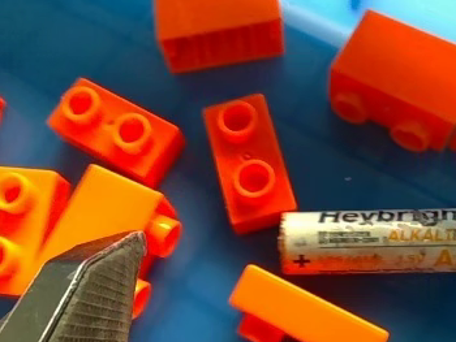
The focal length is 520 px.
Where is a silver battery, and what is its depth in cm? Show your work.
Pixel: (446, 238)
Edge pixels: (394, 209), (396, 272)
Span in the image = sqrt((396 - 394)^2 + (272 - 209)^2) = 63 px
Physical span: about 1.4 cm
Depth = focal length * physical span / span in the image = 520 * 1.4 / 63 = 11.6 cm
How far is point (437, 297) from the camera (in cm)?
11.9
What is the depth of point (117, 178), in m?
0.124
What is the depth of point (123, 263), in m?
0.091
